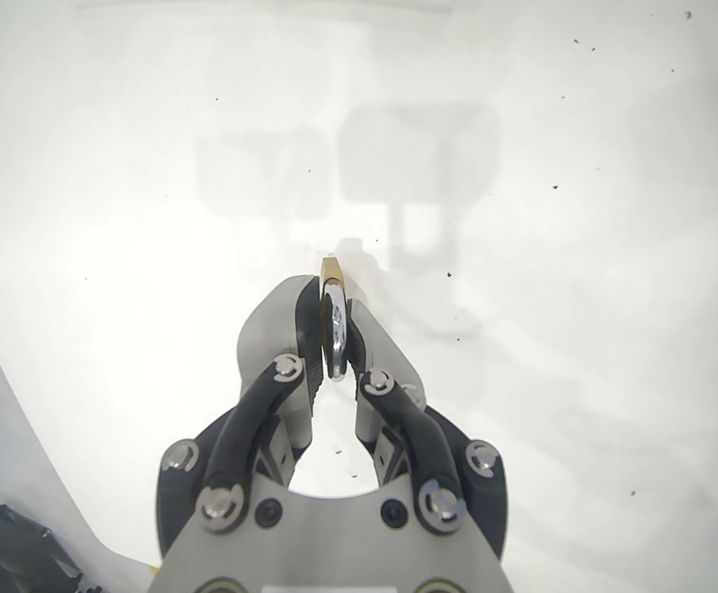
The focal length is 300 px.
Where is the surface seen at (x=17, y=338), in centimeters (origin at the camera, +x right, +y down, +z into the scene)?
(-30.7, 3.7, 22.9)

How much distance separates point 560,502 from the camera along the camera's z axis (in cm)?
19.5

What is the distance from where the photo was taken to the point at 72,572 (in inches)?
98.28

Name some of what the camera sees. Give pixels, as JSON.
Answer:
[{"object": "small brass padlock", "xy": [330, 269]}]

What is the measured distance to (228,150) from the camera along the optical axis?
0.502ft

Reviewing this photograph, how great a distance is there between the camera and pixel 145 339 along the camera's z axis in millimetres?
204

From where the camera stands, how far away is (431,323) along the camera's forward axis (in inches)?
6.61

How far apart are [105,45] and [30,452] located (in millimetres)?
2970

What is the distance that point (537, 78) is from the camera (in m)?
0.126

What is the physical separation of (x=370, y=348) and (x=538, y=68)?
13.5 centimetres

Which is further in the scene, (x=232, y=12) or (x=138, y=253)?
(x=138, y=253)

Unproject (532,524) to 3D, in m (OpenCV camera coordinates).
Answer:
(0.124, 0.162, 0.204)

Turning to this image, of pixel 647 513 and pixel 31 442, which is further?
pixel 31 442

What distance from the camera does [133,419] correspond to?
23.5 centimetres

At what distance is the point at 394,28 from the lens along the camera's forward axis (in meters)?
0.127

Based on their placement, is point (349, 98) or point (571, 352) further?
point (571, 352)

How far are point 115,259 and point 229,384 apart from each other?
11.4 cm

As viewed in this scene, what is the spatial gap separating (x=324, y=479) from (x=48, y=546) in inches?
171.97
